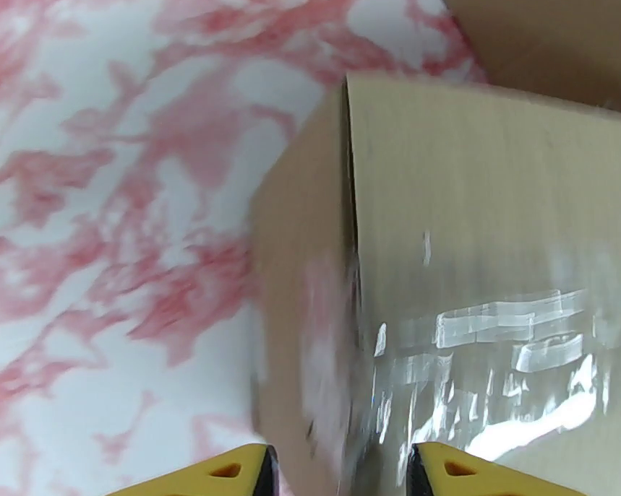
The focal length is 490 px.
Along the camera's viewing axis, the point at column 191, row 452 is 24.4cm out.
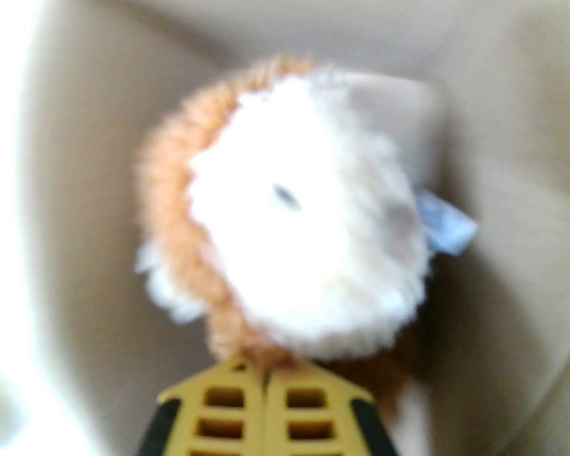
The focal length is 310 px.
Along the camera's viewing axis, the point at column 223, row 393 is 7.9cm out.
